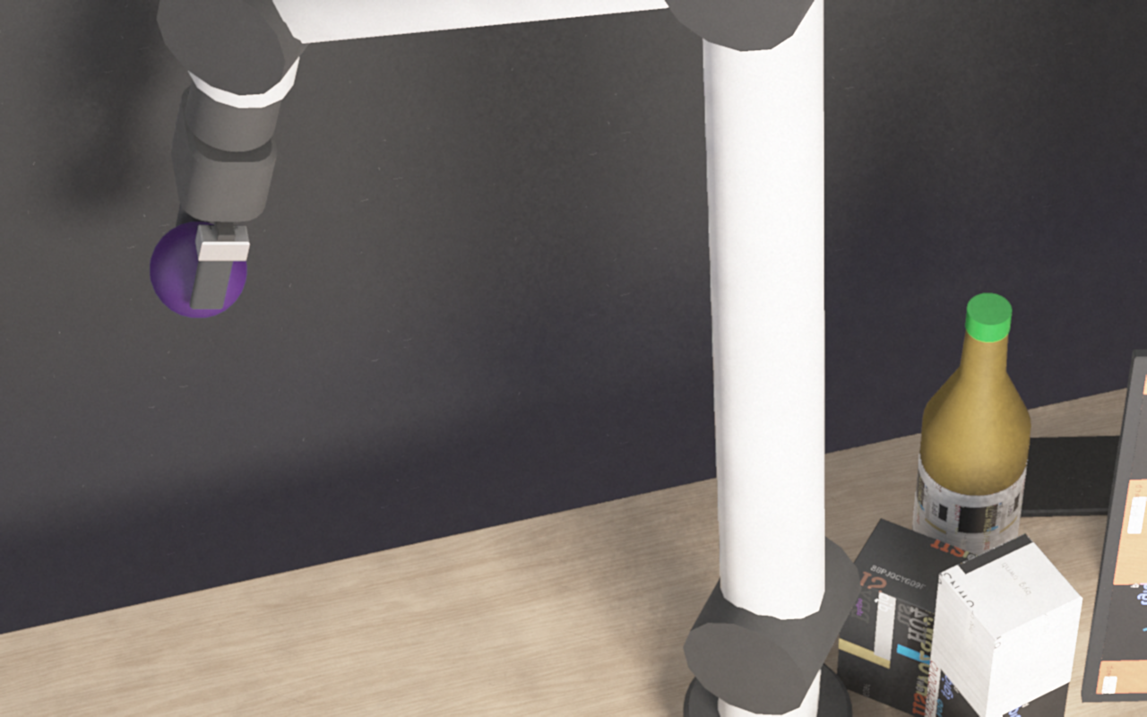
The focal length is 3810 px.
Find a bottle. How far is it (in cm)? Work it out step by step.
Position in the image: (974, 441)
Edges: (923, 416), (1029, 429)
Size in pixels = √((1029 − 923)² + (429 − 416)²) = 107 px
Real size ≈ 7.5 cm
Distance from the camera = focal length × real size / size in pixels = 3810 × 7.5 / 107 = 267.1 cm
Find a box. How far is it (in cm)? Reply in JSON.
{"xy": [894, 617], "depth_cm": 266.3}
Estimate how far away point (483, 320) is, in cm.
293.4
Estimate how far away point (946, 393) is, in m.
2.648
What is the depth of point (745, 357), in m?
2.387
